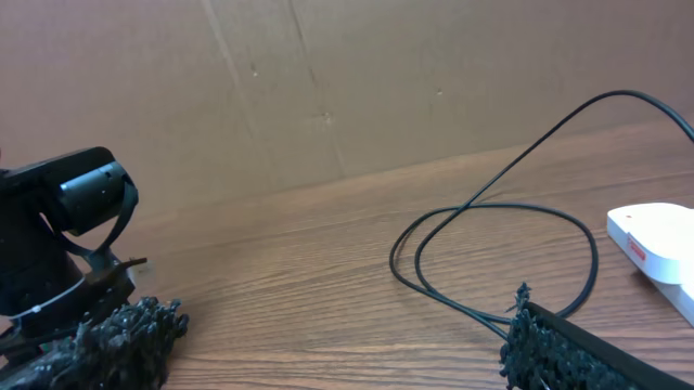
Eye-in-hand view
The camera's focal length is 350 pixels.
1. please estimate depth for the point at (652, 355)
The depth is 236 mm.
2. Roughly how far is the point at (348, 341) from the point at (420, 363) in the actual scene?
Approximately 69 mm.
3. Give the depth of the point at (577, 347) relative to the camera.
Looks like 70 mm.
